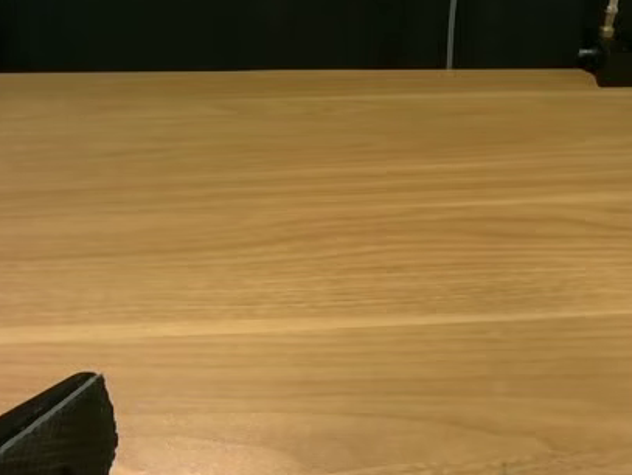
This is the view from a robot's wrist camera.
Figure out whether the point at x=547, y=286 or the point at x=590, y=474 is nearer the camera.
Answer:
Pretty sure it's the point at x=590, y=474.
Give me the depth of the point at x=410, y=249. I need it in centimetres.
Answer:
36.2 centimeters.
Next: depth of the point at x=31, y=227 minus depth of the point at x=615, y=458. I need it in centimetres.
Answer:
Looks like 15.6 centimeters.
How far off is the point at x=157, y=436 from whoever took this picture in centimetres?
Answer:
Depth: 27.0 centimeters.
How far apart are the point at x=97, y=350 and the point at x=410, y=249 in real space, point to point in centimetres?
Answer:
It's about 17.5 centimeters.
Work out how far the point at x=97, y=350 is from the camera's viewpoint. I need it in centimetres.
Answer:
31.1 centimeters or so.
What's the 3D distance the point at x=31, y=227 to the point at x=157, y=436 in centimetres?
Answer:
Somewhere around 19.2 centimeters.
